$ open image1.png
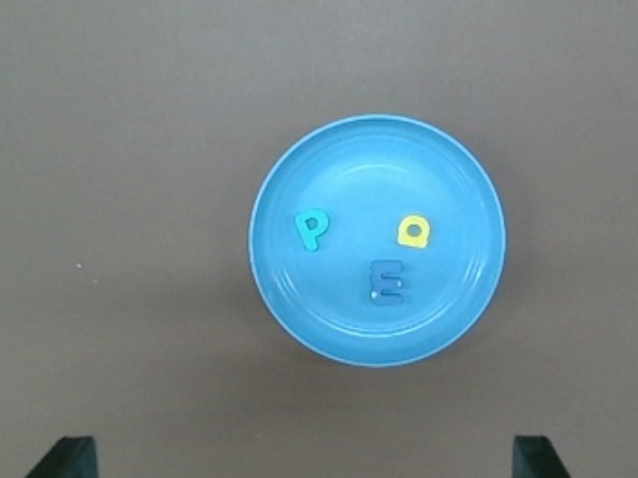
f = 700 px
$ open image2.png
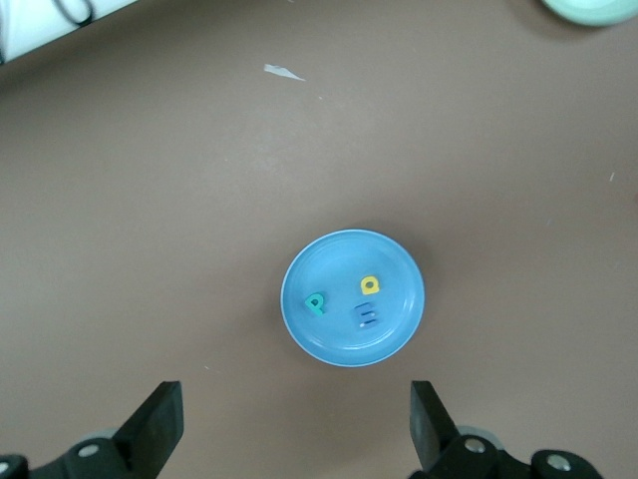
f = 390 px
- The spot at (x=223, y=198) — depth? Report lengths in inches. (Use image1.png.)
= 22.2
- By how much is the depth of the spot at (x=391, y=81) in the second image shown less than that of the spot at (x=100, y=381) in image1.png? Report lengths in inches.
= 3.2
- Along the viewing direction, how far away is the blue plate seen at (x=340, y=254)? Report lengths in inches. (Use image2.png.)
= 21.2
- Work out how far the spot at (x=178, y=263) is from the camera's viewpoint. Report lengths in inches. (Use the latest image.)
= 21.4
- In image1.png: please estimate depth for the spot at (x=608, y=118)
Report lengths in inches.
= 21.5
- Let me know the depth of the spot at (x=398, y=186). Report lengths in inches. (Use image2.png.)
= 21.0
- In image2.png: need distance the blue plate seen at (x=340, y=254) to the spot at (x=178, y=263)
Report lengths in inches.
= 8.9
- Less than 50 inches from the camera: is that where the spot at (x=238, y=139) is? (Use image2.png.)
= Yes
